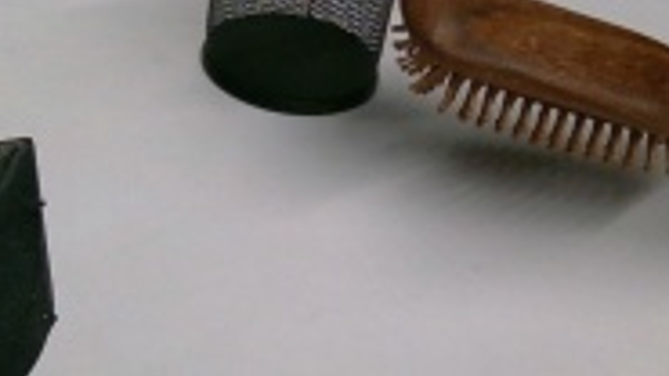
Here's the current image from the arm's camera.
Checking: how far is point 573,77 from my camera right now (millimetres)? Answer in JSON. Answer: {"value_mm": 284}
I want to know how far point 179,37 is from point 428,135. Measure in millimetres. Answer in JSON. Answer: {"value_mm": 130}
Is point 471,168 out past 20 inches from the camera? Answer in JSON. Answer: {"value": false}
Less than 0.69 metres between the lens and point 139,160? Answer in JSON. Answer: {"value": true}
